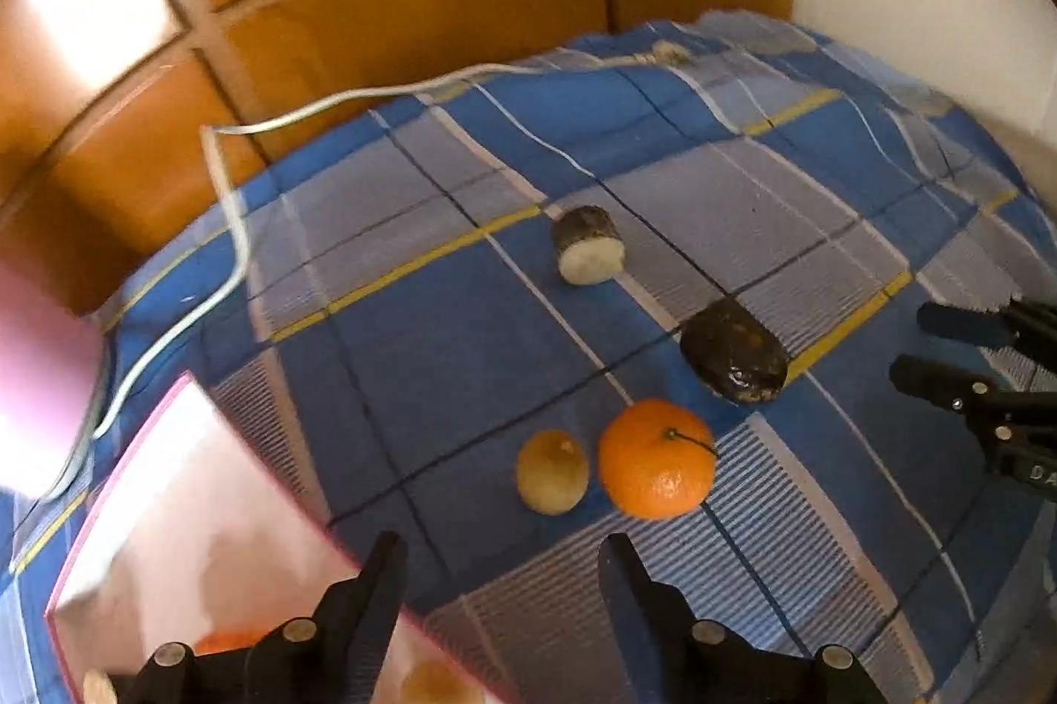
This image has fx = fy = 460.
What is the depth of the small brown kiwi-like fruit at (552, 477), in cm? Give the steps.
True span ~ 2.9 cm
Edges: (552, 430), (552, 515)
Span in pixels = 515 - 430 = 85 px
Depth = focal length * true span / span in pixels = 460 * 2.9 / 85 = 15.7 cm
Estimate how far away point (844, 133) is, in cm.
23.3
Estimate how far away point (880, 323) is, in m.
0.17
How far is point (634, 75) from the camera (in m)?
0.26
